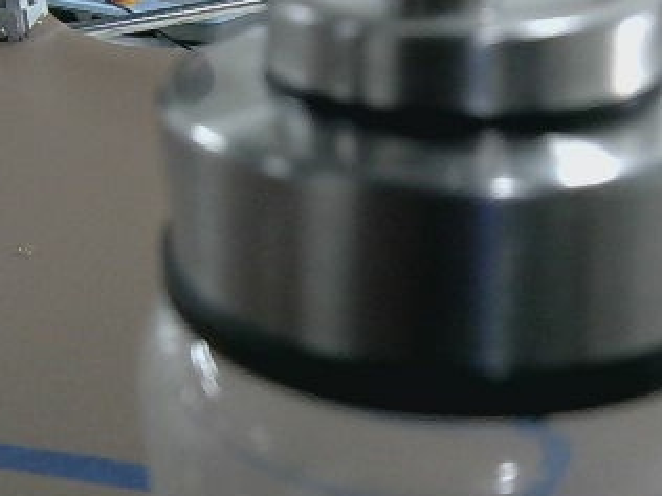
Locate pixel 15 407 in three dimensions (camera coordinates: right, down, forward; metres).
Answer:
(-0.099, 0.050, 0.317)

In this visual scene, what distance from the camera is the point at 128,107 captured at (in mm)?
560

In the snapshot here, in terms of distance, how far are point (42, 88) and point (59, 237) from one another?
0.20 metres

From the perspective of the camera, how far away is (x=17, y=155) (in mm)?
499

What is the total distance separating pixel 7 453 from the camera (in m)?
0.30

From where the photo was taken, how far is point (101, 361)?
33.8 cm

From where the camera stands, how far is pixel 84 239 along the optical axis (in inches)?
16.47

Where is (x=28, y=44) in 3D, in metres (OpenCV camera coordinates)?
(-0.202, -0.137, 0.660)

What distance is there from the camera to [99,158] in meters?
0.50

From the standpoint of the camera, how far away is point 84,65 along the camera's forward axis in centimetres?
63.4

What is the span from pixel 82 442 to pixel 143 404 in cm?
2.2

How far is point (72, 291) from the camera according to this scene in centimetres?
37.9

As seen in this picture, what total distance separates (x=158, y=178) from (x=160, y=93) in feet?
0.33

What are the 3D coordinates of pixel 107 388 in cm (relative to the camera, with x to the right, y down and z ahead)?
(-7.2, 4.5, 32.4)

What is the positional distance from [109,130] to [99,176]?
0.202 ft

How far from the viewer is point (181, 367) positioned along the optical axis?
326 mm
